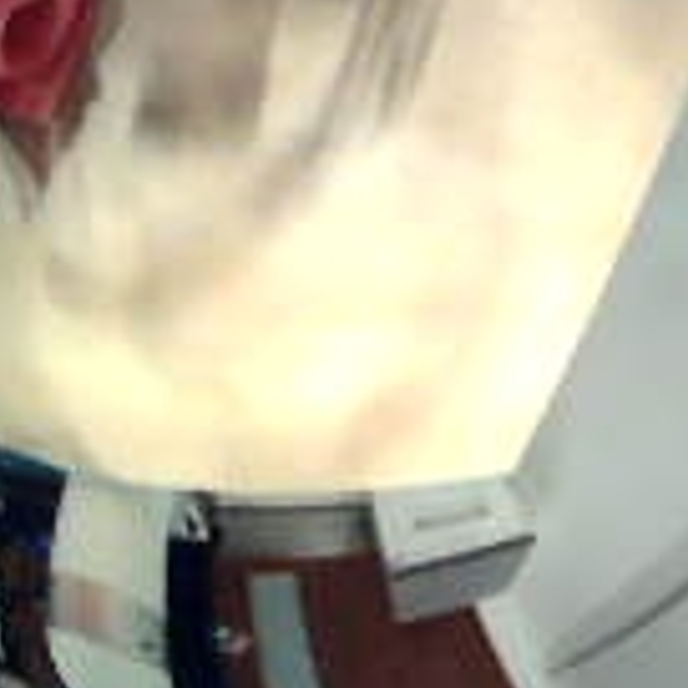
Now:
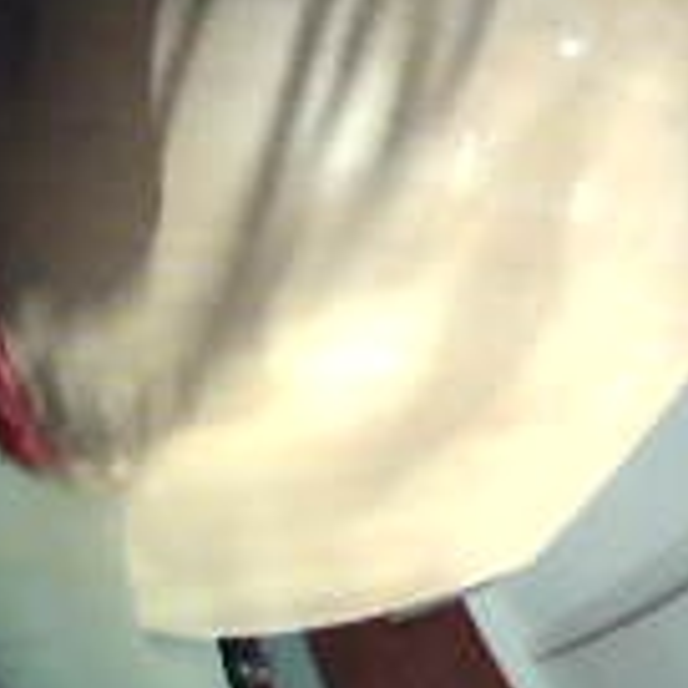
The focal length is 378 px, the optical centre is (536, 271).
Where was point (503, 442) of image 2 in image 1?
[440, 162]
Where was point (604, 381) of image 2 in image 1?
[533, 126]
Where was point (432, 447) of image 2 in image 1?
[375, 131]
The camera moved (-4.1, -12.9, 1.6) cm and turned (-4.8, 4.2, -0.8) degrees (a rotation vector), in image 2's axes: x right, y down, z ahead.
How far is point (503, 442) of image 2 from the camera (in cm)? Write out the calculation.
In image 1: (440, 162)
Lens distortion: too large to triangulate
Depth ≈ 13.9 cm
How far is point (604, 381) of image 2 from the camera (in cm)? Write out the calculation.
In image 1: (533, 126)
Lens distortion: small
With the camera's turn undone = (533, 126) rotated by (4.8, -4.2, 0.8) degrees = (507, 88)
Shift in y = 88 - 381 = -293 px
Pixels from centre = 88 - 271 = -183 px
Depth = (focal length · move down - pixels from centre · move ahead) / shift = (378 · (-12.9) - (-183) · 1.6) / (-293) = (-4876.2 - (-292.8)) / (-293) = -4583.4 / (-293) = 15.6 cm
